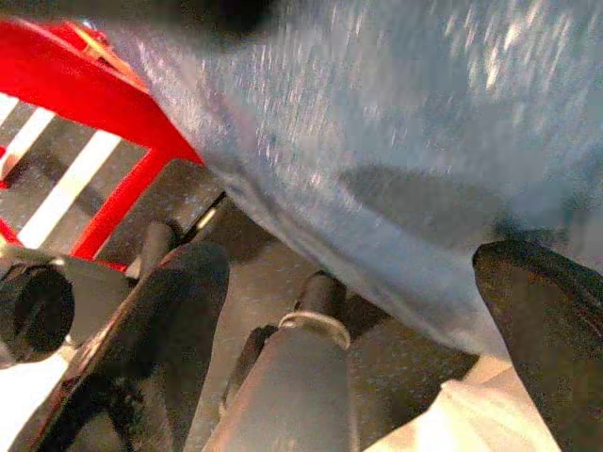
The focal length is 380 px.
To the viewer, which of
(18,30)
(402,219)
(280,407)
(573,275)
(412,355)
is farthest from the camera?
(412,355)

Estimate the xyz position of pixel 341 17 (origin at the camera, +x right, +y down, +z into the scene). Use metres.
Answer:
(0.008, -0.038, 0.071)

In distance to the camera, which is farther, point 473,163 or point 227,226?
point 227,226

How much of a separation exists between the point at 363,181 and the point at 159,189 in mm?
656

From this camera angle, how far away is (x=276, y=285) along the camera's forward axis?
2.110 ft

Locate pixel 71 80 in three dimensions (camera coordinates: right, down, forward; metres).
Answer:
(-0.231, -0.141, 0.382)

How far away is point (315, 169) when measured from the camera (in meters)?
0.12

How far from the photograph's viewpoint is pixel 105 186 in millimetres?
724

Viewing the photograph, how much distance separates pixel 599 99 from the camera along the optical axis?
0.06 metres

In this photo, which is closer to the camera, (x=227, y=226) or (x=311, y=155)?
(x=311, y=155)

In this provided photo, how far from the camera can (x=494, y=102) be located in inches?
2.81

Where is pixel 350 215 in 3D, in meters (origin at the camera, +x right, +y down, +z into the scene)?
(0.017, -0.002, 0.136)

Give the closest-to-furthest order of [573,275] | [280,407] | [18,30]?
[573,275] → [280,407] → [18,30]

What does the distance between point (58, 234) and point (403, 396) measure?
709mm

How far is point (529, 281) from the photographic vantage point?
7.7cm

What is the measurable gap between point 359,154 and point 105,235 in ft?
1.96

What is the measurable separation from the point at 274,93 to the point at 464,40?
5.1 cm

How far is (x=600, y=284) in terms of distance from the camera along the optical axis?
0.220 feet

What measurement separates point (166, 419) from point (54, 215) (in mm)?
846

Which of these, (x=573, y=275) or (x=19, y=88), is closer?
(x=573, y=275)

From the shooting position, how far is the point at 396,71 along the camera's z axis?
0.07 meters

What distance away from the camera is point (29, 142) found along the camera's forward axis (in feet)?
2.58

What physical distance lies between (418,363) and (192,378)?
1.926 feet
